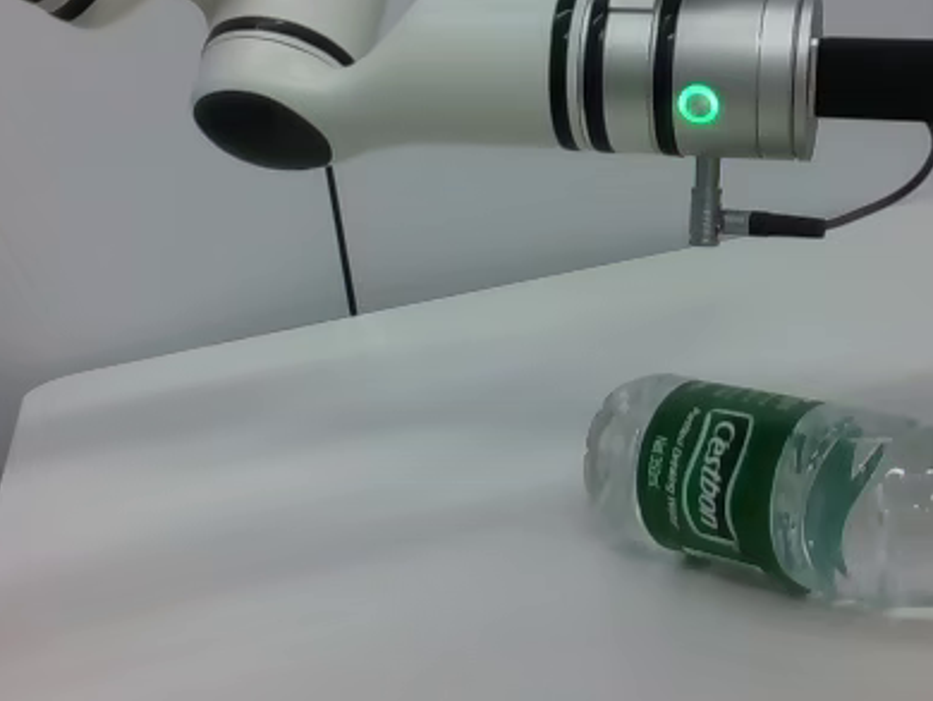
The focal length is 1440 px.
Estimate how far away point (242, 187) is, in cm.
89.0
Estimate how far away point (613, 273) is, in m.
0.905
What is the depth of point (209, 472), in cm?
66.5
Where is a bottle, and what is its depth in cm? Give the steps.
Position in the image: (857, 506)
Opposite edges: (842, 601), (876, 412)
Apparent size = √((876 − 842)² + (601 − 412)²) = 192 px
True size ≈ 6.0 cm
Depth = focal length × true size / apparent size = 1440 × 6.0 / 192 = 45.0 cm
